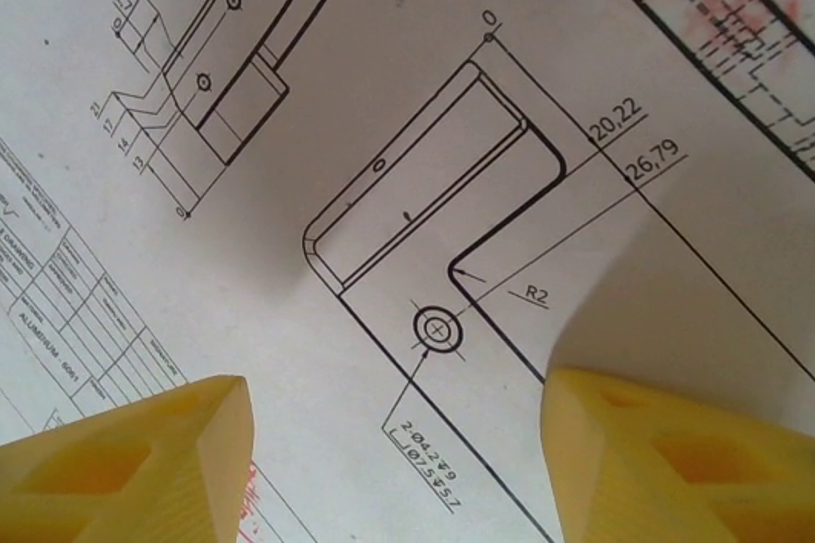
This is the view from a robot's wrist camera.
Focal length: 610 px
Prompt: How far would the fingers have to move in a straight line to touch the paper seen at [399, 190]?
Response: 1.3 in

